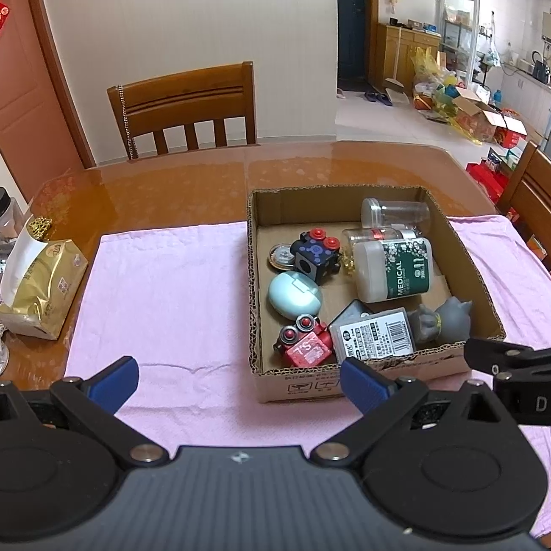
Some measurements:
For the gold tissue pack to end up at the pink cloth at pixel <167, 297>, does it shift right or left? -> Right
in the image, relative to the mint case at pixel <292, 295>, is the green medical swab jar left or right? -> Right
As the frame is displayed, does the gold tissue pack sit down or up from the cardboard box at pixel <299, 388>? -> Up
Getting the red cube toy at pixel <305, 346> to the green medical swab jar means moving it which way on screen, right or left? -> Right
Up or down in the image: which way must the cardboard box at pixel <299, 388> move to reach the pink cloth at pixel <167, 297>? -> Up
